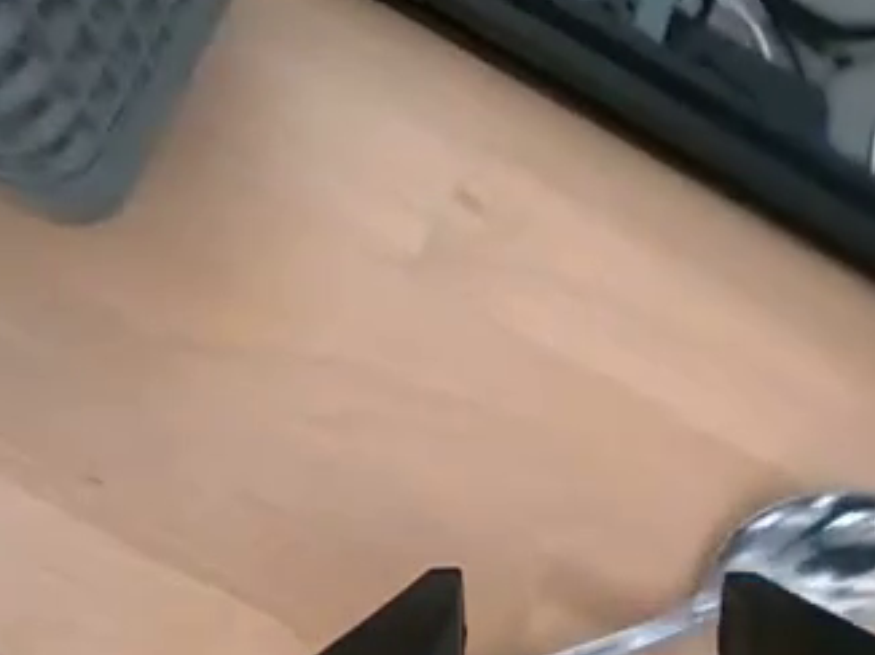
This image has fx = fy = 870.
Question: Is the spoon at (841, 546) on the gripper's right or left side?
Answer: right

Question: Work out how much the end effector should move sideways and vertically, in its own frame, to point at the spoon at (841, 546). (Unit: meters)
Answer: right: 0.077 m / down: 0.050 m

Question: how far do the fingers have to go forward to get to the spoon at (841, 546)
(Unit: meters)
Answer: 0.111 m

